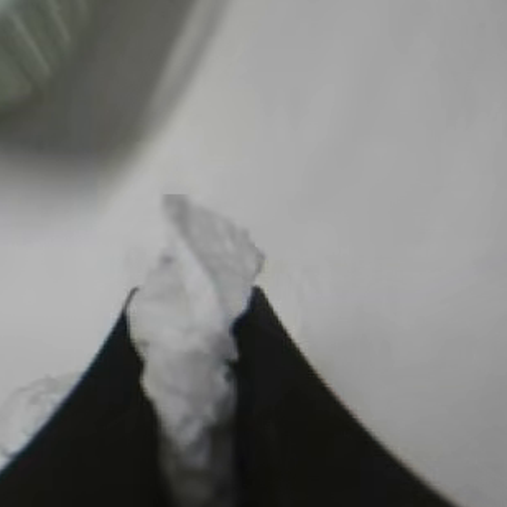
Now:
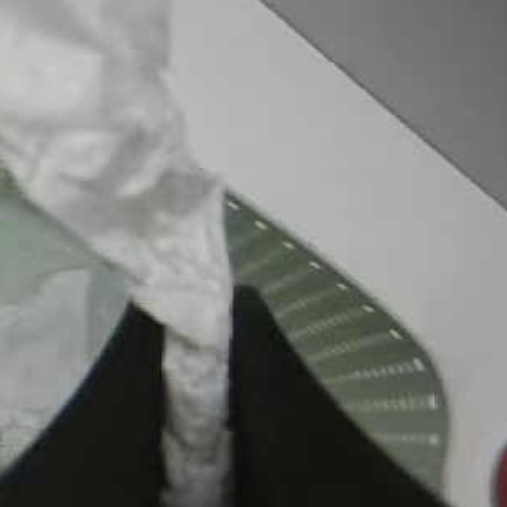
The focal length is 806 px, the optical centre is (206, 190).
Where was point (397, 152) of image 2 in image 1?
out of view
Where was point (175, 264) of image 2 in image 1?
moved
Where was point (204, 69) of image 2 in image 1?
out of view
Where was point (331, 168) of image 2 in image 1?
out of view
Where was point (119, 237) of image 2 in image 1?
moved
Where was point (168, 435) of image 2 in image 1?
on the gripper
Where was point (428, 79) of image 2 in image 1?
out of view
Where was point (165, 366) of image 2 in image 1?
on the gripper
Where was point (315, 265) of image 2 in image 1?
out of view
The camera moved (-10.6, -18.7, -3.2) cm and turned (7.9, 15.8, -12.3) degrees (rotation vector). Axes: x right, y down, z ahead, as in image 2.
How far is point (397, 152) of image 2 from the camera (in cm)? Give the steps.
Match in image 1: out of view, so can't triangulate
Depth by eye ≈ 37.9 cm
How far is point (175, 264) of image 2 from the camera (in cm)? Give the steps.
Match in image 1: it moved, so can't triangulate
Depth by eye ≈ 9.4 cm
